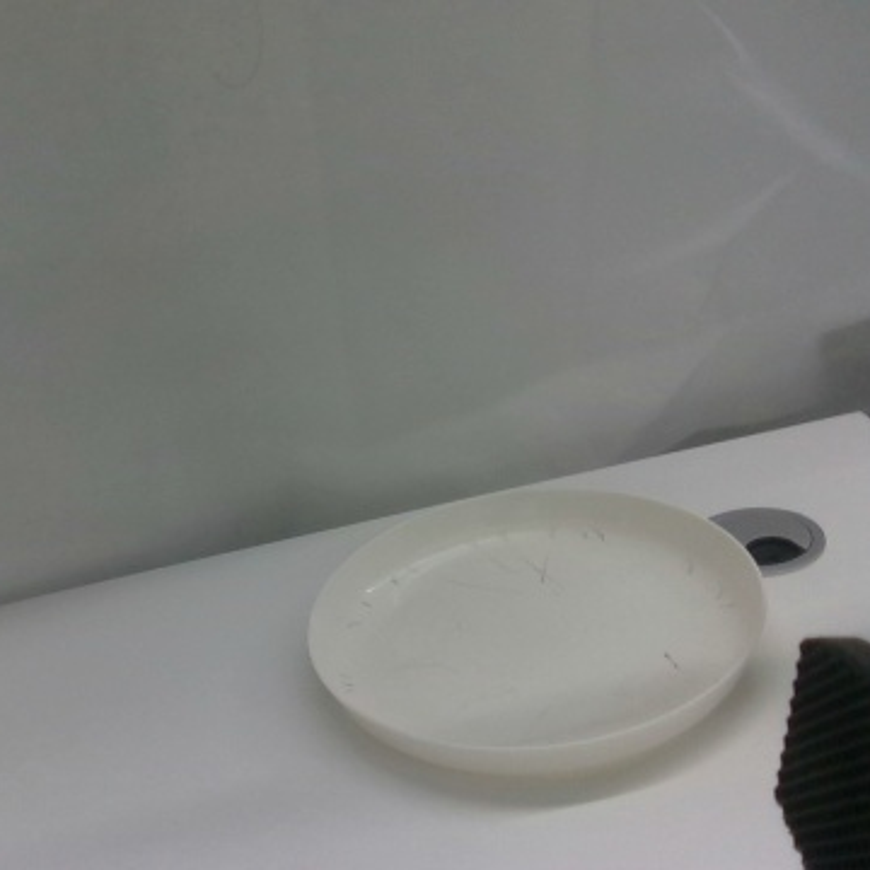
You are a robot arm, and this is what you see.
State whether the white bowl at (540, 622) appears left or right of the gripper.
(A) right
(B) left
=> A
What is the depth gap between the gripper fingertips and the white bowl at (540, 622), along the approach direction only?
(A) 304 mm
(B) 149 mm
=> A
